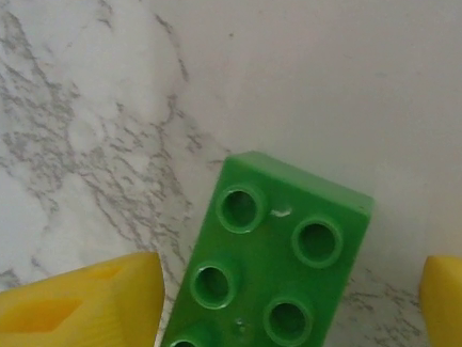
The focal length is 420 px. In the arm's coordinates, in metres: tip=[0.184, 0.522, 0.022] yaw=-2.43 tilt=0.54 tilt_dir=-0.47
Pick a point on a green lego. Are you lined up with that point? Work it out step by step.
Green lego: pixel (271, 273)
Going straight down, the gripper lands at: (293, 277)
Gap right in the image ~ -0.002 m
Gap up in the image ~ 0.003 m
Image right, in the arm's axes = (cos(yaw), sin(yaw)) = (cos(-2.43), sin(-2.43)) = (-0.757, -0.653)
Image up, in the arm's axes = (-sin(yaw), cos(yaw)) = (0.653, -0.757)
Move = gap right * image right + gap up * image up = -0.002 * (-0.757, -0.653) + 0.003 * (0.653, -0.757) = (0.003, -0.001) m
Target = tip + move = (0.184, 0.522) + (0.003, -0.001) = (0.187, 0.521) m
Distance to move = sqrt(0.003**2 + (-0.001)**2) = 0.003 m
Lined up (within 0.02 m)? 0.003 < 0.02, so yes
